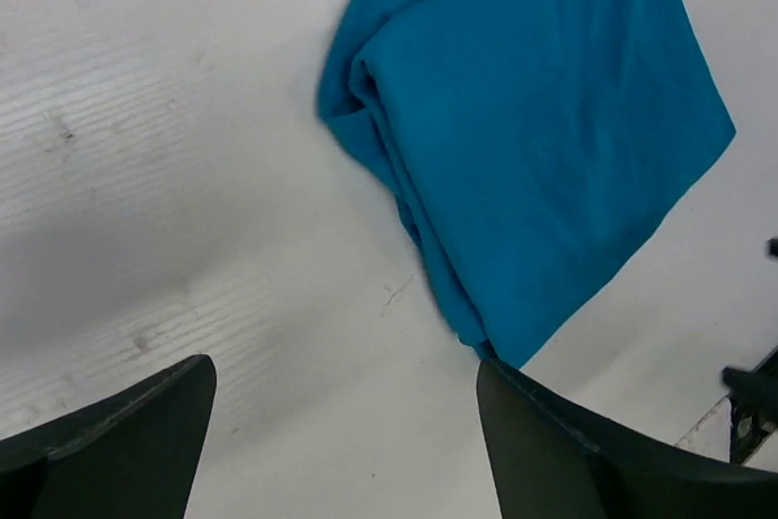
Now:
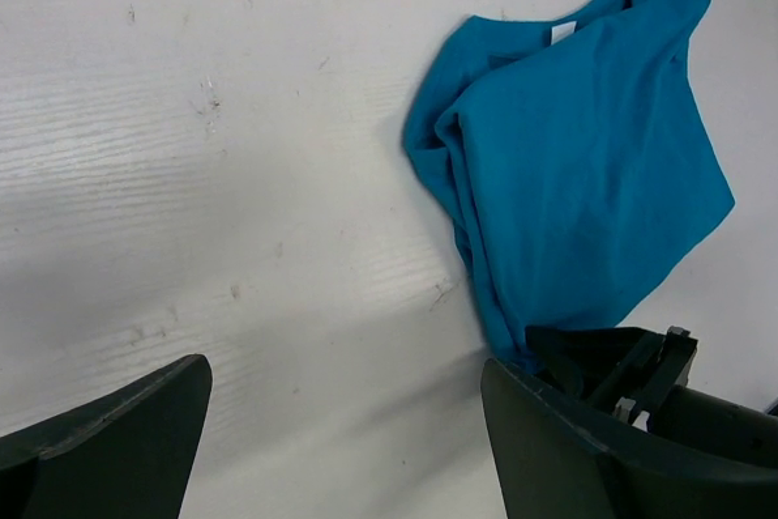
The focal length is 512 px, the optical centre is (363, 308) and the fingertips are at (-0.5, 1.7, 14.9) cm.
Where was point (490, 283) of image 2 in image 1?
[445, 261]
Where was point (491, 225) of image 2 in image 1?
[432, 196]
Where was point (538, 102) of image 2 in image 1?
[479, 35]
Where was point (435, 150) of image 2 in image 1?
[356, 114]
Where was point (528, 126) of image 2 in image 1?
[468, 66]
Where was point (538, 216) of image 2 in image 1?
[496, 175]
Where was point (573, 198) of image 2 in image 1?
[540, 146]
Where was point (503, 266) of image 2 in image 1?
[458, 240]
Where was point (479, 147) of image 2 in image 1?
[400, 102]
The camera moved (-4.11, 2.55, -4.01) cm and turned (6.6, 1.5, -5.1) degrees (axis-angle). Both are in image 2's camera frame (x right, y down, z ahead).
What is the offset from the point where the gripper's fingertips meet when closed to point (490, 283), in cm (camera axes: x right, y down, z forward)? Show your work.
Same point in image 1: (445, 261)
Lens distortion: small
Without the rotation = (445, 261) rotated by (-6.6, -1.5, 5.1) degrees = (432, 327)
Shift in x = 432 - 490 = -58 px
Pixels from centre = 432 - 363 = 69 px
Depth = (focal length * move right - pixels from centre * move ahead) / shift = (512 * (-4.11) - 69 * (-4.01)) / (-58) = (-2104.32 - (-276.69)) / (-58) = -1827.63 / (-58) = 31.5 cm
Right of the camera = (x - centre x) * depth / focal length = (490 - 363) * 31.5 / 512 = 7.8 cm
Down from the camera = (y - centre y) * depth / focal length = (283 - 308) * 31.5 / 512 = -1.5 cm
Offset = (right, down, depth) - fingertips = (7.8, -1.5, 31.5) - (-0.5, 1.7, 14.9) = (8.3, -3.2, 16.6) cm
Would the fingertips close on that exact spot? no
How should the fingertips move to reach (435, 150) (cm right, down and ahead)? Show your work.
Same point in image 1: (356, 114)
Lens distortion: small
Without the rotation = (356, 114) rotated by (-6.6, -1.5, 5.1) degrees = (357, 178)
Shift in x = 357 - 435 = -78 px
Pixels from centre = 357 - 363 = -6 px
Depth = (focal length * move right - pixels from centre * move ahead) / shift = (512 * (-4.11) - (-6) * (-4.01)) / (-78) = (-2104.32 - 24.06) / (-78) = -2128.38 / (-78) = 27.3 cm
Right of the camera = (x - centre x) * depth / focal length = (435 - 363) * 27.3 / 512 = 3.8 cm
Down from the camera = (y - centre y) * depth / focal length = (150 - 308) * 27.3 / 512 = -8.4 cm
Offset = (right, down, depth) - fingertips = (3.8, -8.4, 27.3) - (-0.5, 1.7, 14.9) = (4.3, -10.1, 12.4) cm
Would the fingertips close on that exact spot? no
